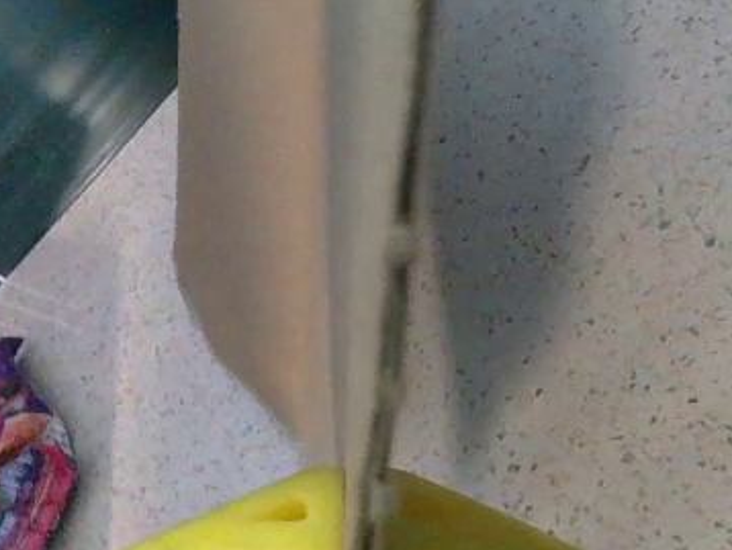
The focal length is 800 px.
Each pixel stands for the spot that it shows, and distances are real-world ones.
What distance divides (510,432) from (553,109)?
135 millimetres

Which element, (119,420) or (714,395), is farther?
(119,420)

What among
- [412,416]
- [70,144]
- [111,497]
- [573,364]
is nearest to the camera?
[573,364]

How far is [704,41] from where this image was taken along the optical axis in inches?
11.88

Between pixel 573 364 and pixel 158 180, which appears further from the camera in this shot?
pixel 158 180

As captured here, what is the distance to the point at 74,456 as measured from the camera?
0.437 meters

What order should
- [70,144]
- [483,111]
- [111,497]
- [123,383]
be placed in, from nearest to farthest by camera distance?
[483,111]
[111,497]
[123,383]
[70,144]

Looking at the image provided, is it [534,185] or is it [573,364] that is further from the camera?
[534,185]

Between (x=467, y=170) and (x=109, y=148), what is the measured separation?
0.295 metres

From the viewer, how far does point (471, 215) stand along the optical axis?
0.338 m

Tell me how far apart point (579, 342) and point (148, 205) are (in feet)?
0.994

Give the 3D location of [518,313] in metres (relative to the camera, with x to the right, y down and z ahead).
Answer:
(0.058, 0.014, 0.306)

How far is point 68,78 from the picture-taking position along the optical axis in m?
0.497

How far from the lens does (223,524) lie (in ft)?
0.254

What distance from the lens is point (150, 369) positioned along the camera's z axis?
0.427 meters

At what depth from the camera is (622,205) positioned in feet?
0.973

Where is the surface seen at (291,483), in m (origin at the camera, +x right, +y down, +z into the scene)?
(-0.008, 0.022, 0.086)

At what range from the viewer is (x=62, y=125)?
515mm

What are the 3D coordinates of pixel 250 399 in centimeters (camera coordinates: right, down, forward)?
(-5.4, 5.8, 37.4)

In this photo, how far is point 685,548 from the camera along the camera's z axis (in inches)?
9.53

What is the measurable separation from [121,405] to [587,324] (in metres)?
0.260

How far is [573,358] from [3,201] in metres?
0.413

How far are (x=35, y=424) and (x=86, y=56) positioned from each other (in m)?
0.228
